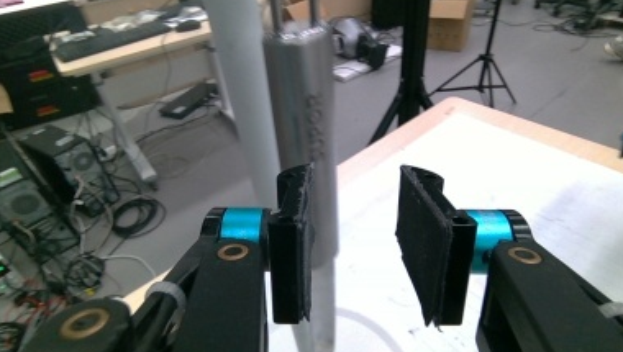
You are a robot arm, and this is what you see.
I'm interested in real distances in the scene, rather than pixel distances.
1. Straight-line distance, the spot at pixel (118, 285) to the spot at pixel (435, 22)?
2.70 meters.
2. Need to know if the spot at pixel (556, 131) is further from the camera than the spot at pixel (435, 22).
Nope.
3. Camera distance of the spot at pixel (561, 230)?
0.52 meters.
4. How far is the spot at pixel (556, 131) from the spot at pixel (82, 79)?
2.64 meters.
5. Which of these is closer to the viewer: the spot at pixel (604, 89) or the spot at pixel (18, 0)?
The spot at pixel (18, 0).
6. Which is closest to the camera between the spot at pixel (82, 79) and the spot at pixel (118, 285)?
The spot at pixel (118, 285).
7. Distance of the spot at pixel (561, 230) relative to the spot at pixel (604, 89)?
2.28 meters.
